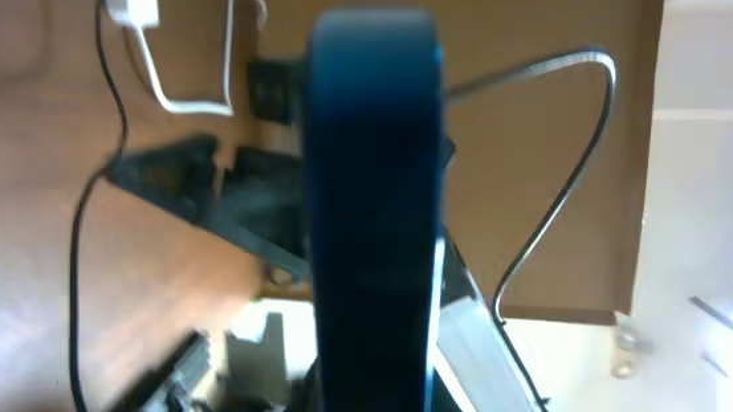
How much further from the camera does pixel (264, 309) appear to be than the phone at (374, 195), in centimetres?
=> ~92.0cm
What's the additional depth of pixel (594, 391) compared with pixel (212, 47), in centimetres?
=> ~167.2cm
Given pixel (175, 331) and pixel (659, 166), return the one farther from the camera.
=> pixel (659, 166)
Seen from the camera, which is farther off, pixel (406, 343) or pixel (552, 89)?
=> pixel (552, 89)
